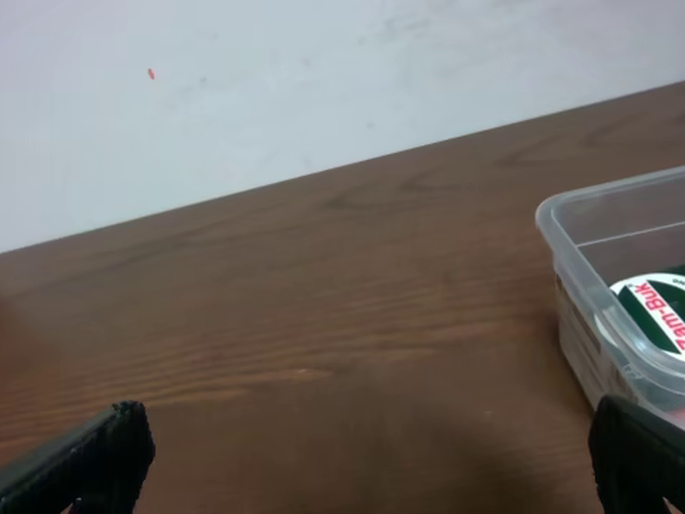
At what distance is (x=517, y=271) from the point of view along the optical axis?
35.8 centimetres

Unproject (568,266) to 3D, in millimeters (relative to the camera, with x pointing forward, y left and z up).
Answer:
(208, -103, -4)

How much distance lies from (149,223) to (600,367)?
1.821 ft

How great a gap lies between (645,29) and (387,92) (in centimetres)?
30.7

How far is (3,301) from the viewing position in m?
0.54

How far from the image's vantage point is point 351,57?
530mm

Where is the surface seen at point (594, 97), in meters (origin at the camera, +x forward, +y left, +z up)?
(0.564, -0.314, 0.199)

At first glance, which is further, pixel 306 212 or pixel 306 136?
pixel 306 136

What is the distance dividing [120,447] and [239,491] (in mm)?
202

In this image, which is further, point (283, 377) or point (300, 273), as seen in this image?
point (300, 273)

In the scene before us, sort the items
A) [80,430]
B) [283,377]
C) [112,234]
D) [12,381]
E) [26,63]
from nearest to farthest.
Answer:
[80,430], [283,377], [12,381], [26,63], [112,234]

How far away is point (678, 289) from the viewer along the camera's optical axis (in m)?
0.22

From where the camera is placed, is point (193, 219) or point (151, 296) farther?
point (193, 219)

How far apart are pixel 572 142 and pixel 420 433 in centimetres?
39.1

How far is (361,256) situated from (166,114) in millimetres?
314

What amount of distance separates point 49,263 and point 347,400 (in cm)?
48.2

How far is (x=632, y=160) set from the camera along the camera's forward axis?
44.4 cm

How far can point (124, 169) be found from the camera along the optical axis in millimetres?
598

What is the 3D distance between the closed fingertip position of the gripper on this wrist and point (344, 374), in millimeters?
229

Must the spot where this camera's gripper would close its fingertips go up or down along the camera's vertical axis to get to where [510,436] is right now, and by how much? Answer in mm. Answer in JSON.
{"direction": "down", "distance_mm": 65}

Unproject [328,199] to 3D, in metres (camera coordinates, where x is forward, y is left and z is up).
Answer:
(0.540, 0.016, 0.067)

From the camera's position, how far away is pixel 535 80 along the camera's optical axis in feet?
1.81

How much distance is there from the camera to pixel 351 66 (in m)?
0.54

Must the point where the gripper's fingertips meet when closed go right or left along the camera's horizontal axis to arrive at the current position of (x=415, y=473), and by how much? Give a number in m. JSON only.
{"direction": "right", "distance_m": 0.037}

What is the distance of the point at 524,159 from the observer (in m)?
0.50

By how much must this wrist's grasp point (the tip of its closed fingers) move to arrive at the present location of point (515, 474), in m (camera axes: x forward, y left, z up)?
(0.139, -0.087, -0.078)

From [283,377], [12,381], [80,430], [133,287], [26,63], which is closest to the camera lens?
[80,430]
